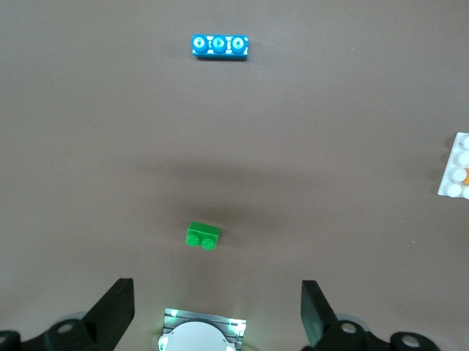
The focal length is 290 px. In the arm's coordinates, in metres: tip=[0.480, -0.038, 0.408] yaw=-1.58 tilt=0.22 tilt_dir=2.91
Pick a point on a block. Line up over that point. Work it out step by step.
Block: at (222, 47)
Going straight down, the gripper lands at: (241, 147)
Error right in the picture ≈ -0.029 m
Error up in the picture ≈ 0.178 m
Picture right, in the arm's axes = (cos(yaw), sin(yaw)) = (cos(-1.58), sin(-1.58)) = (-0.009, -1.000)
Picture up, in the arm's axes = (-sin(yaw), cos(yaw)) = (1.000, -0.009)
Move = error right × picture right + error up × picture up = -0.029 × (-0.009, -1.000) + 0.178 × (1.000, -0.009) = (0.178, 0.027) m
Goal = tip + move = (0.480, -0.038) + (0.178, 0.027) = (0.658, -0.011) m
Length of the move = √(0.178² + 0.027²) = 0.180 m
Lined up already (within 0.02 m)? 0.180 ≥ 0.02, so no
